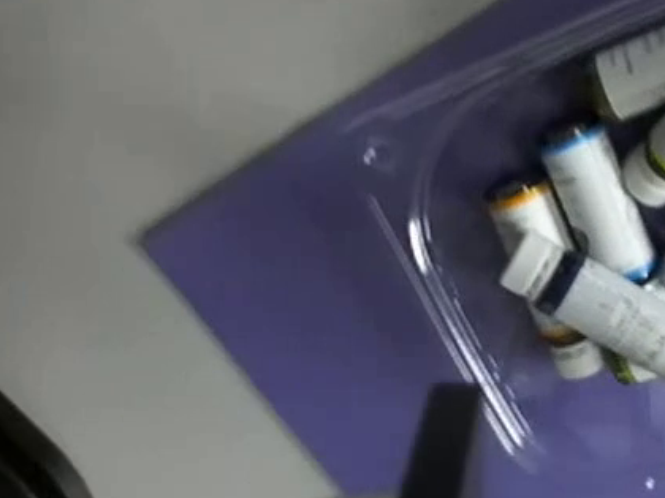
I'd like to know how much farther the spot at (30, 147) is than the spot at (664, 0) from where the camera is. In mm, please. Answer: around 98 millimeters
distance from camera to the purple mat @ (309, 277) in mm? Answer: around 459 millimeters
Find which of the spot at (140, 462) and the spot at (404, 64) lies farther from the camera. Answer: the spot at (140, 462)
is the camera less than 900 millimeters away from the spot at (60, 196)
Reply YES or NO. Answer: YES
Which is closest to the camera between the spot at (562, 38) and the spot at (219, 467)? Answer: the spot at (562, 38)
